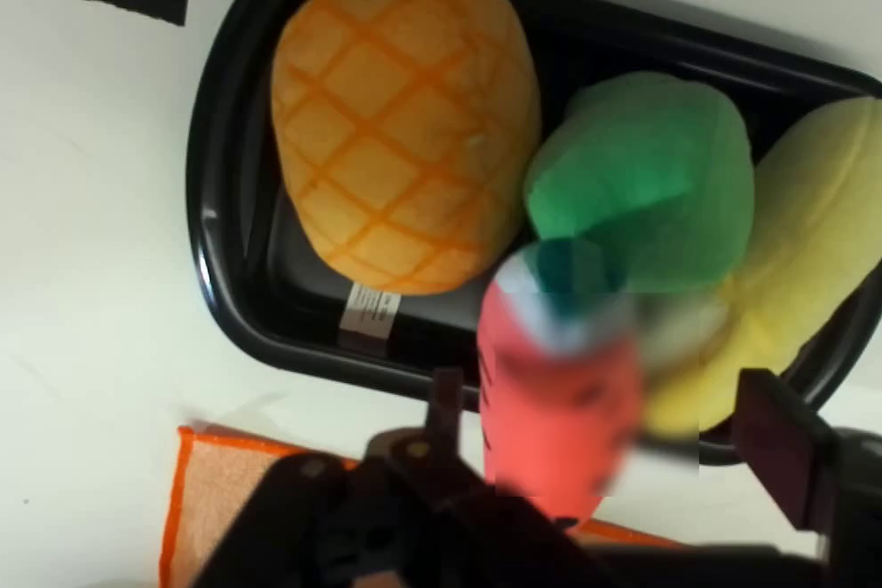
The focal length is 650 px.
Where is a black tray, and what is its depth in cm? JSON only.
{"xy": [274, 289], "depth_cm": 26.0}
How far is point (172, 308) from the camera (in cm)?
26.7
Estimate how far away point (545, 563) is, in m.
0.085
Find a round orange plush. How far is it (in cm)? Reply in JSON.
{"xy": [404, 76], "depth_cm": 18.0}
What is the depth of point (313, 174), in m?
0.189
